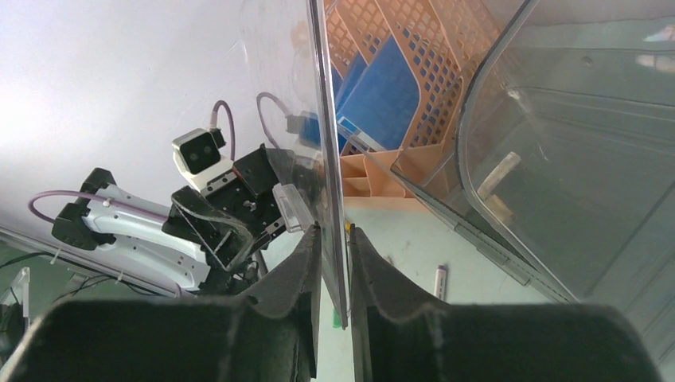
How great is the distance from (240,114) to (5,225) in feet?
2.077

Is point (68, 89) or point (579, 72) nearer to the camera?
point (579, 72)

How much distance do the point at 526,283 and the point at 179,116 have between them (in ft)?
2.813

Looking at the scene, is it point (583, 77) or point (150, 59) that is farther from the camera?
point (150, 59)

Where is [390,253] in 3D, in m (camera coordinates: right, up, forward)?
(0.081, -0.101, 0.559)

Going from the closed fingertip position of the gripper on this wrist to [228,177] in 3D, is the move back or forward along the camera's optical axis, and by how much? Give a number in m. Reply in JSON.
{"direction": "forward", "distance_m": 0.246}

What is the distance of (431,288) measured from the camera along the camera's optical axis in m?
0.468

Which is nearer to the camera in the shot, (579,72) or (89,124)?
(579,72)

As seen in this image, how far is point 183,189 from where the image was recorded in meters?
0.364

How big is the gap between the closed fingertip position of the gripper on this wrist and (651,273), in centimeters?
21.1

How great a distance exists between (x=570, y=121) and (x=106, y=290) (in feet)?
3.159

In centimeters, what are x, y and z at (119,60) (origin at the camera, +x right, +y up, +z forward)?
(-51.8, 30.6, 79.7)

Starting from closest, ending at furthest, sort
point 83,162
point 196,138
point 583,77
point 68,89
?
point 583,77, point 196,138, point 68,89, point 83,162

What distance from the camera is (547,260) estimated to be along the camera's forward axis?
0.744 feet

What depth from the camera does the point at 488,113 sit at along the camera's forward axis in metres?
0.411

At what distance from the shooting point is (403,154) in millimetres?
529

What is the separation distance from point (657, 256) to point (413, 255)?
32.8 centimetres

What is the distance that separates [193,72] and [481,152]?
748 millimetres

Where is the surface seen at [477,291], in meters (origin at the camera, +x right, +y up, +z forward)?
(0.168, -0.123, 0.418)

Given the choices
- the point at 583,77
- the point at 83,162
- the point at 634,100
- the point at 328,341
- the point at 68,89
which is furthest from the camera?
the point at 83,162

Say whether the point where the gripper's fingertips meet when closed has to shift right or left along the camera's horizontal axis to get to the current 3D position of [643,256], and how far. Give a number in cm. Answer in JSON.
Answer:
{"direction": "right", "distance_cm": 18.4}

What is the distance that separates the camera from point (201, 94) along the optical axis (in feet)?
2.905

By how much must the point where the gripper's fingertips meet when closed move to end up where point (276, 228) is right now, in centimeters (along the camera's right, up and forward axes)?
(-7.1, -2.5, 24.3)

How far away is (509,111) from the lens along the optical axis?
410 millimetres

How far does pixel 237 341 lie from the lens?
3.3cm

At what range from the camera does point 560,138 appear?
0.368 metres

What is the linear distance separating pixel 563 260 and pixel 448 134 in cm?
28.3
